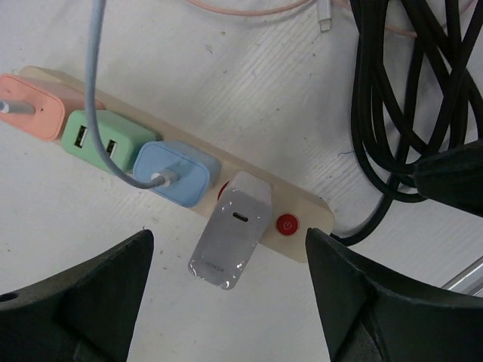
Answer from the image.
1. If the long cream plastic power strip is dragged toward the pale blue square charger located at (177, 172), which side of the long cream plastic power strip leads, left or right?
Left.
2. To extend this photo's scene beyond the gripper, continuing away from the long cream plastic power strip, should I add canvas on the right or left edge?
Left.
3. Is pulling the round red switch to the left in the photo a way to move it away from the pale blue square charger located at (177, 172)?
No.
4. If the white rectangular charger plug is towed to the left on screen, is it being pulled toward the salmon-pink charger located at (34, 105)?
Yes.
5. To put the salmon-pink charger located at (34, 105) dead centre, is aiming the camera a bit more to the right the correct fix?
No.
